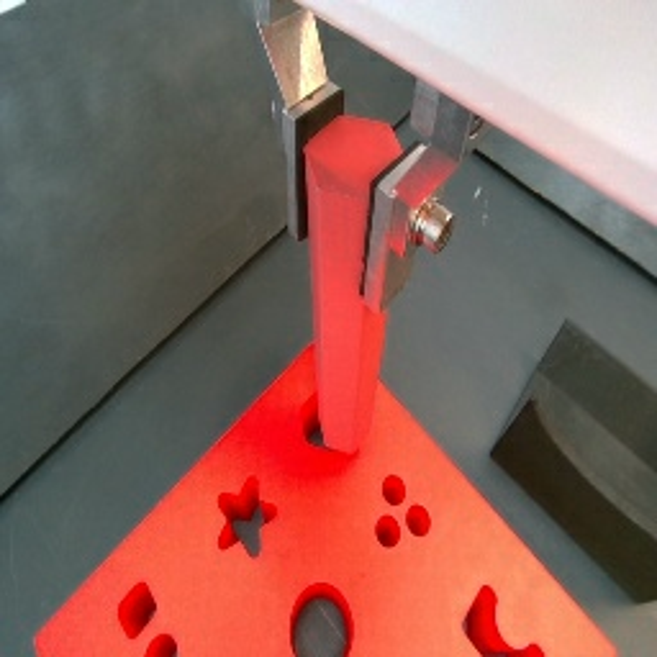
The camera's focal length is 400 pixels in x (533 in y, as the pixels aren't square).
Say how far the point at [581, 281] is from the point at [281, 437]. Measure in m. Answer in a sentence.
As the crow flies, the point at [581, 281] to the point at [281, 437] is 0.324 m.
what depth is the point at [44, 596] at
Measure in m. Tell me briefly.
The point at [44, 596] sits 0.271 m from the camera.
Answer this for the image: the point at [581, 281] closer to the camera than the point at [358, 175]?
no
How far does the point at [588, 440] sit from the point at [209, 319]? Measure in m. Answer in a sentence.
A string stretched from the point at [209, 319] to the point at [588, 440] would measure 0.328 m.
